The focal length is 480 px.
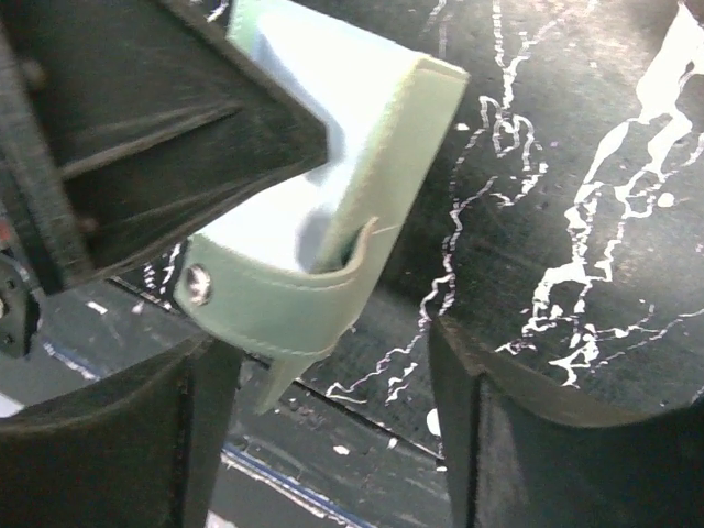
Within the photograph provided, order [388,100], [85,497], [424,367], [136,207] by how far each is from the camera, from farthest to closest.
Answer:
[424,367] > [388,100] > [136,207] > [85,497]

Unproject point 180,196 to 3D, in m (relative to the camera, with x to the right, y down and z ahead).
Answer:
(-0.041, -0.016, 0.115)

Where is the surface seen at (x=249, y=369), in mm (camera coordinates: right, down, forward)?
(-52, 53, 242)

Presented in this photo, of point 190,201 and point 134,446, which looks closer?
point 134,446

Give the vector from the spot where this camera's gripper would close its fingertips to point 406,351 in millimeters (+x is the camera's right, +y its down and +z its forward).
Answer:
(30, 19, 58)

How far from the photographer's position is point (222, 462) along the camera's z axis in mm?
263

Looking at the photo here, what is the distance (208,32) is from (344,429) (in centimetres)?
19.1

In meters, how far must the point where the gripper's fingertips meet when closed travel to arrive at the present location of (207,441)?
0.051

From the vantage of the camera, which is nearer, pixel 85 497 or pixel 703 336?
pixel 85 497

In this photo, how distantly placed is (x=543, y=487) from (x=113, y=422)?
0.062 m

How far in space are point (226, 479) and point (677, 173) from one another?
26.0cm

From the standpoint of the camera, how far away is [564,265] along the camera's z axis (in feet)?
0.573

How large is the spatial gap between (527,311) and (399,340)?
0.054 metres

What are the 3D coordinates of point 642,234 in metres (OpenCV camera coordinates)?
(0.101, -0.010, 0.163)

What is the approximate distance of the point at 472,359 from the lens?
10.3 centimetres

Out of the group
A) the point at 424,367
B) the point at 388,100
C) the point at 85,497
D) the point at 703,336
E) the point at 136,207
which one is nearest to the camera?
the point at 85,497

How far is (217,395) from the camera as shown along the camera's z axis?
0.407ft

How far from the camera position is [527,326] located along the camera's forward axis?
0.187 metres

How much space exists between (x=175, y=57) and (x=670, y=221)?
0.159 metres

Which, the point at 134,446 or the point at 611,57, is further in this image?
the point at 611,57

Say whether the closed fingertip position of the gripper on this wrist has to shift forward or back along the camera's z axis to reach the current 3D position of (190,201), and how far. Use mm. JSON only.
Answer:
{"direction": "back", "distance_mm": 33}

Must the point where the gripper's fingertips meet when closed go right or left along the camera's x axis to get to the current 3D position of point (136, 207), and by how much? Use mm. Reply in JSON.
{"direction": "left", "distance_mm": 43}

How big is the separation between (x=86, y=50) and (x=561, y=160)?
14.2 cm

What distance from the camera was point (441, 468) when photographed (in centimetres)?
22.8

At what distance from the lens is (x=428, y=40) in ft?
0.528

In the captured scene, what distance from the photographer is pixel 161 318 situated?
9.72 inches

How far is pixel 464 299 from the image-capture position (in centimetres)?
19.1
